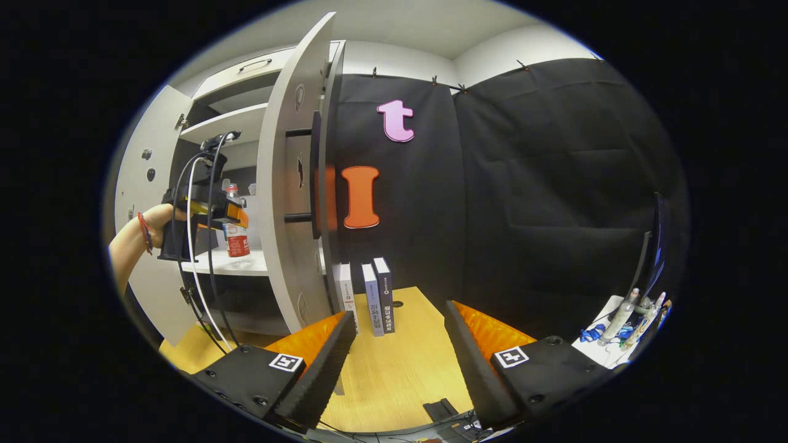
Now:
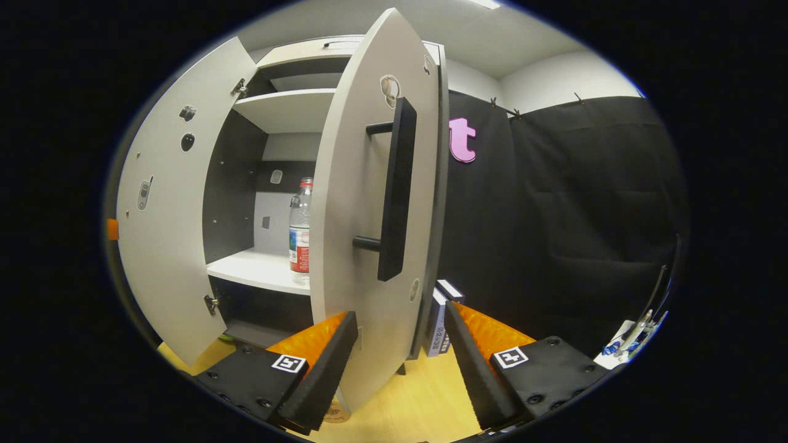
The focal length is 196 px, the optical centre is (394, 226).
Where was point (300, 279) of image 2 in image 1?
[236, 263]
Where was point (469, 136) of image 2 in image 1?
[405, 117]
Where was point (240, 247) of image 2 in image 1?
[206, 248]
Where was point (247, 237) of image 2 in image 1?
[211, 239]
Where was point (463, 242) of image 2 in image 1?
[410, 221]
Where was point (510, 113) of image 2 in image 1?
[453, 89]
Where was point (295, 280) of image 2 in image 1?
[234, 265]
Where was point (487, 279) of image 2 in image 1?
[445, 255]
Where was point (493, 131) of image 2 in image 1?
[433, 108]
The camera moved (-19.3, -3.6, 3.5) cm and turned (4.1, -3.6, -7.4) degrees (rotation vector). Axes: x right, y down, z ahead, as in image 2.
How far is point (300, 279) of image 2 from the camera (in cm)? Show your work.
In image 1: (236, 263)
Lens distortion: too large to triangulate
Depth ≈ 33.6 cm
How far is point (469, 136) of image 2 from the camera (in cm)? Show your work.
In image 1: (405, 117)
Lens distortion: too large to triangulate
Depth ≈ 85.9 cm
